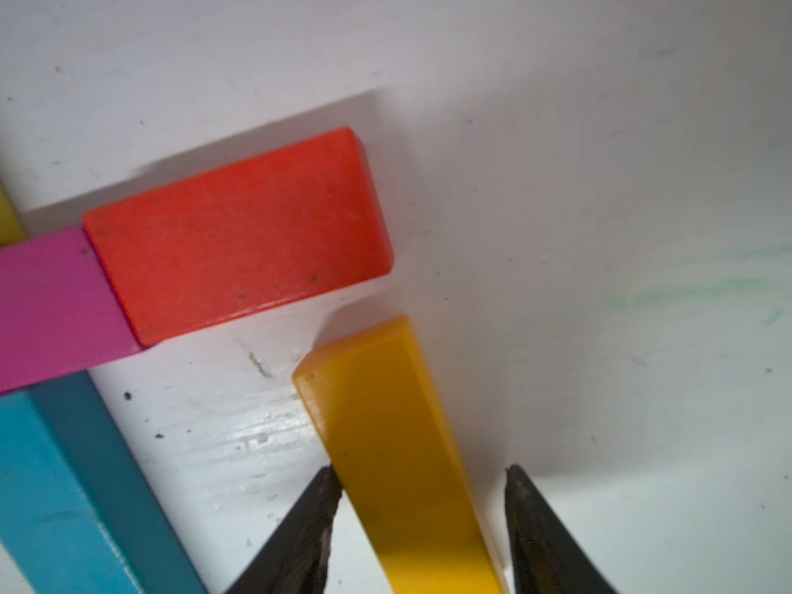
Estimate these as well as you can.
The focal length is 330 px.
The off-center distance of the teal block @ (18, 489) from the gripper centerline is 4 inches left.
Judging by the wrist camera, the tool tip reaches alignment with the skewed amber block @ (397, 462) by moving up.
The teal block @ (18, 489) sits 3 inches from the camera.
